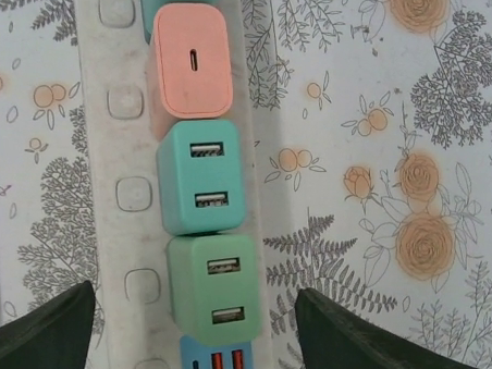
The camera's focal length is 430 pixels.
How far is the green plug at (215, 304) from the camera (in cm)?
15.5
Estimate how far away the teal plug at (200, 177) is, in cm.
15.7
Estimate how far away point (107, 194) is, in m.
0.193
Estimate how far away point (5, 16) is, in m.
0.213
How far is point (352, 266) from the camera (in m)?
0.246
